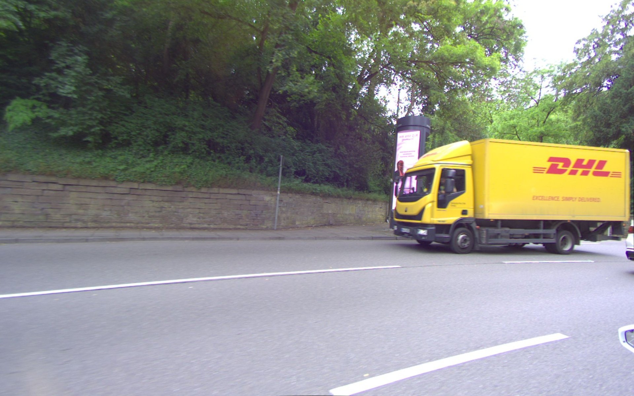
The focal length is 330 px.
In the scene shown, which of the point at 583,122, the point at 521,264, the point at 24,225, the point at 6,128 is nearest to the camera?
the point at 521,264

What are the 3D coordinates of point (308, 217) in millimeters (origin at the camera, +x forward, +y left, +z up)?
(14975, 506, -755)

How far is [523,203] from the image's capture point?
9.60 meters

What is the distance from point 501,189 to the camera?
9.45 metres

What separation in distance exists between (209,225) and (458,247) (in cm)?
867

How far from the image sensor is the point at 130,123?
1188 cm

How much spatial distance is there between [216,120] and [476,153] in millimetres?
9977

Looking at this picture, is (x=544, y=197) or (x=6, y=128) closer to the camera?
(x=544, y=197)

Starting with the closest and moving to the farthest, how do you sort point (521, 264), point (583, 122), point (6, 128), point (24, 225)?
point (521, 264), point (24, 225), point (6, 128), point (583, 122)

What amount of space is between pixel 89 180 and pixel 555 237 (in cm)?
1476

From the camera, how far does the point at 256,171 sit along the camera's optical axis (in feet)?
45.6

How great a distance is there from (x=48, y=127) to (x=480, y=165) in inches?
565

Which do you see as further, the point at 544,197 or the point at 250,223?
the point at 250,223

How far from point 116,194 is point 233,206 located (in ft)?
12.8

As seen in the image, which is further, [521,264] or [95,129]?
[95,129]

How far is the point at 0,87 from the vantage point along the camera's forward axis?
34.3ft

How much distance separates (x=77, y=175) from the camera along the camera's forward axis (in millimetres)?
10406

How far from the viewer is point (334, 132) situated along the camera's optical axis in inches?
710

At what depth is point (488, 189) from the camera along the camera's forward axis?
972 centimetres

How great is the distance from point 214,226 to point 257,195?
202cm

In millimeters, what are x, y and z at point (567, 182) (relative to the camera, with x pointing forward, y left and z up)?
(10020, -7638, 523)

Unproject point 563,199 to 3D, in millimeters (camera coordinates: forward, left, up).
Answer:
(9982, -7502, 14)

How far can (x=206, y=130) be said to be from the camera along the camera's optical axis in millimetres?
13193
